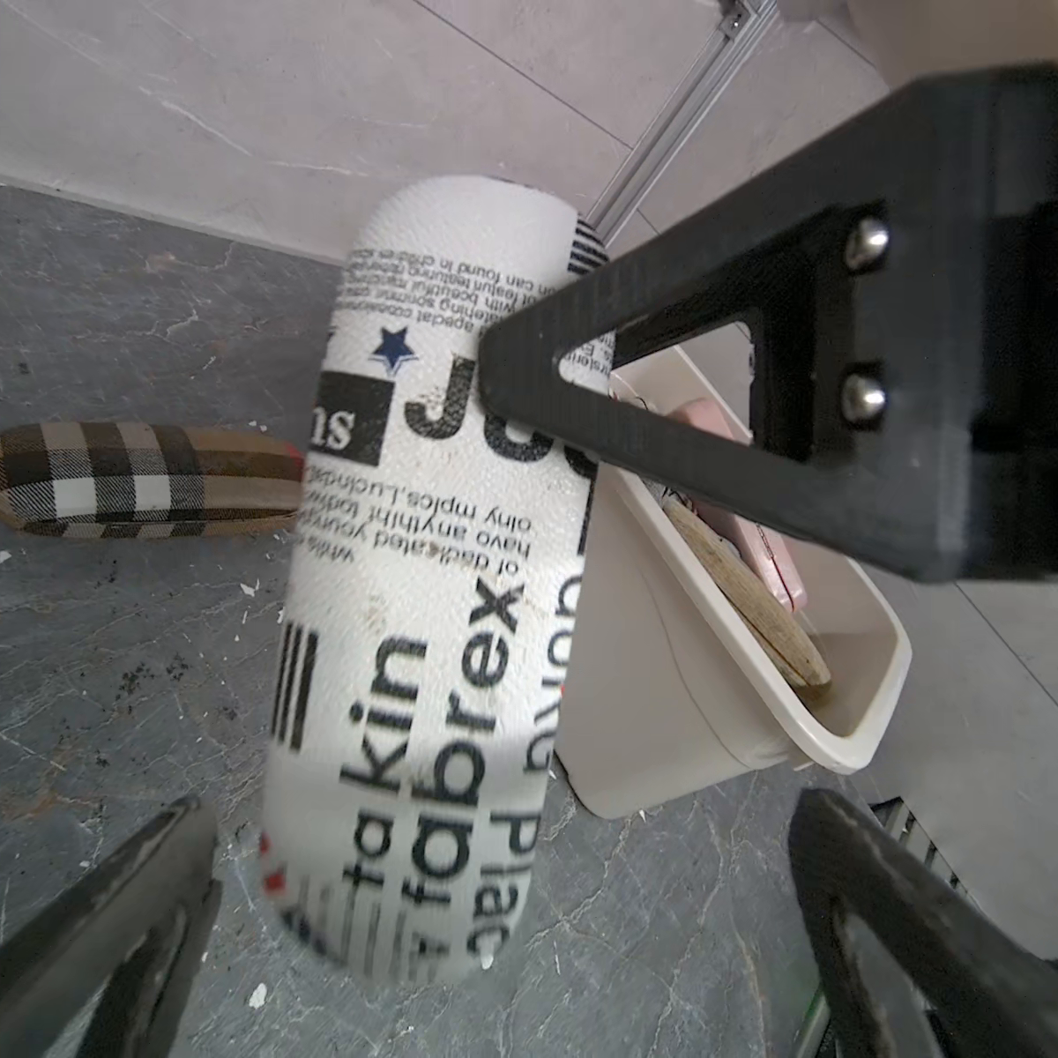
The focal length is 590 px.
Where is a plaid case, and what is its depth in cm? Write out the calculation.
Location: (77, 479)
Edge pixels: (142, 423), (142, 538)
Size in pixels = 538 - 423 = 115 px
Actual size ≈ 5.9 cm
Distance from the camera = focal length × actual size / size in pixels = 590 × 5.9 / 115 = 30.3 cm
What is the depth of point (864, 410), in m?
0.086
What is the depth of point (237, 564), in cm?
35.1
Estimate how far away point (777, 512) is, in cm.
9.2
